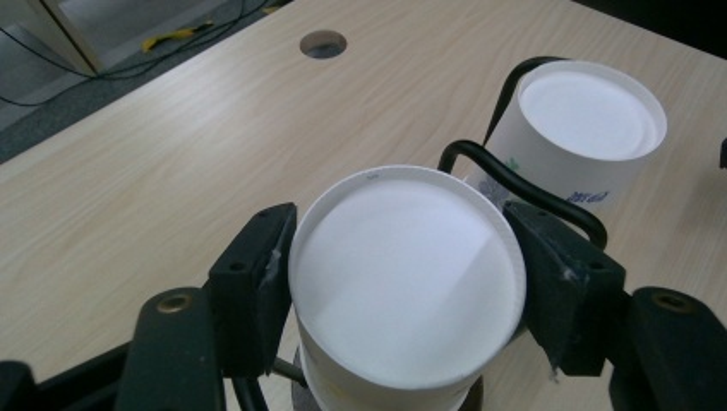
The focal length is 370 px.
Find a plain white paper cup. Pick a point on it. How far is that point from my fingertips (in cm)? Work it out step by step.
Where the fingertips would meet: at (395, 230), depth ≈ 11.4 cm
Plain white paper cup: at (407, 269), depth ≈ 8.2 cm
Forward = object depth − fingertip depth = 8.2 − 11.4 = -3.2 cm
Right of the fingertips ≈ 0.0 cm
Down from the fingertips ≈ 0.7 cm
Total distance = √(forward² + right² + down²) = √((-3.2)² + 0.0² + 0.7²) = 3.3 cm
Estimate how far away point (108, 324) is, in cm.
23.6
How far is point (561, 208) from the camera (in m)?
0.127
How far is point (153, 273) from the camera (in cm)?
25.4
